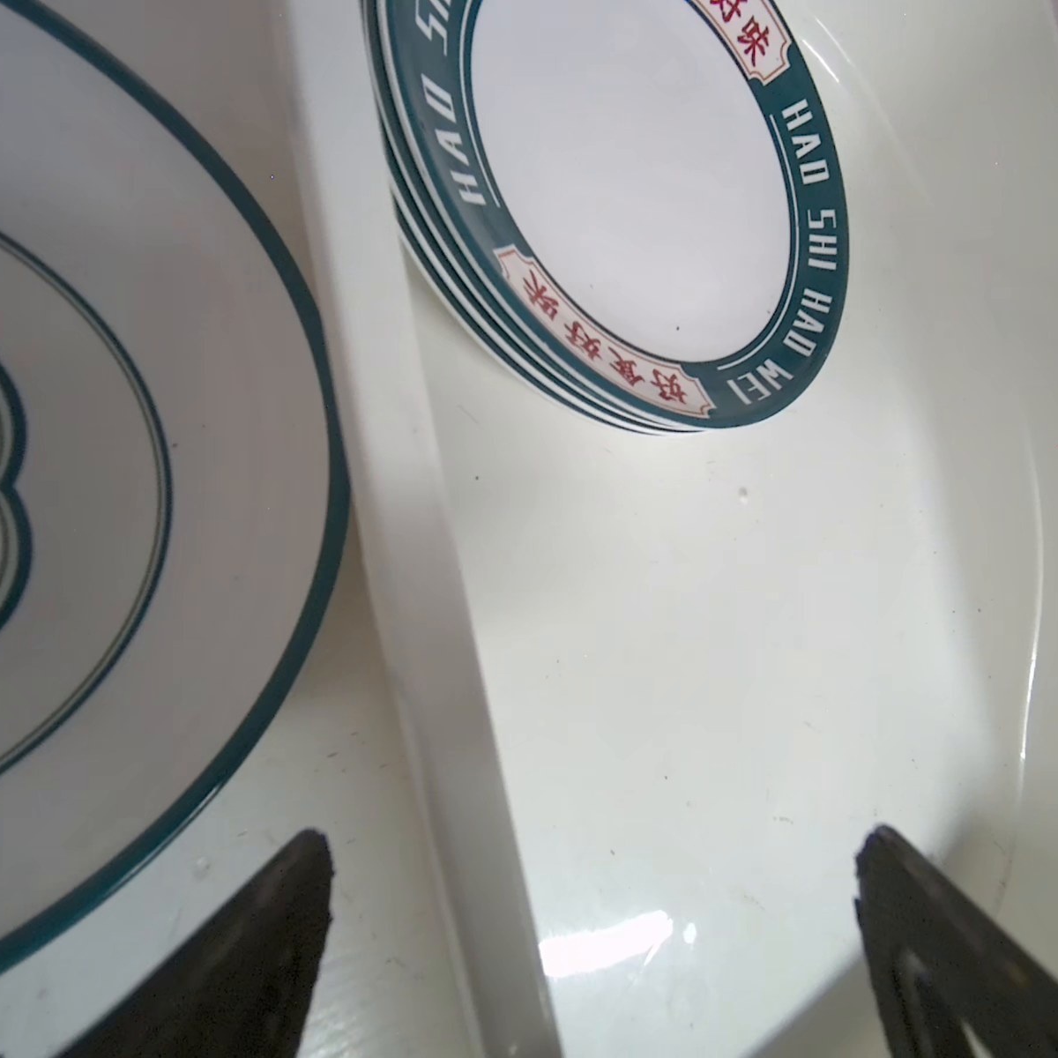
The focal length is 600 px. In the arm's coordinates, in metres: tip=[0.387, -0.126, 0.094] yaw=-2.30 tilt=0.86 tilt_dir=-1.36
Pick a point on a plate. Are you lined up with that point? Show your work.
Plate: pixel (52, 487)
Going straight down, the gripper lands at: (418, 775)
Error right in the picture ≈ -0.080 m
Error up in the picture ≈ 0.063 m
Picture right, in the arm's axes = (cos(yaw), sin(yaw)) = (cos(-2.30), sin(-2.30)) = (-0.666, -0.746)
Picture up, in the arm's axes = (-sin(yaw), cos(yaw)) = (0.746, -0.666)
Move = error right · picture right + error up · picture up = -0.080 · (-0.666, -0.746) + 0.063 · (0.746, -0.666) = (0.100, 0.018) m
New position = tip + move = (0.387, -0.126) + (0.100, 0.018) = (0.487, -0.108) m
Length of the move = √(0.100² + 0.018²) = 0.102 m
Lined up (within 0.02 m)? 0.102 ≥ 0.02, so no
